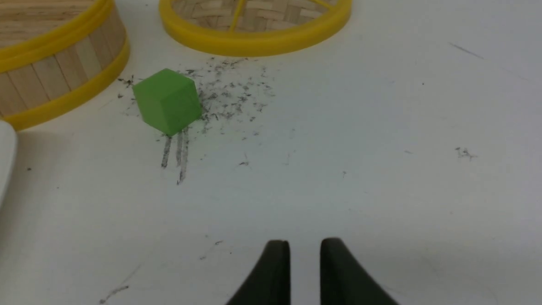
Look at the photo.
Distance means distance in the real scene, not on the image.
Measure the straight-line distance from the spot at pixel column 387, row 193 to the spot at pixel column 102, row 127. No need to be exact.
roughly 23 cm
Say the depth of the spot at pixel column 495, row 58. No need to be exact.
roughly 39 cm
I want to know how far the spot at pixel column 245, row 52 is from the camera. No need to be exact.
roughly 42 cm
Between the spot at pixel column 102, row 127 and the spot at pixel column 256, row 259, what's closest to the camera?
the spot at pixel column 256, row 259
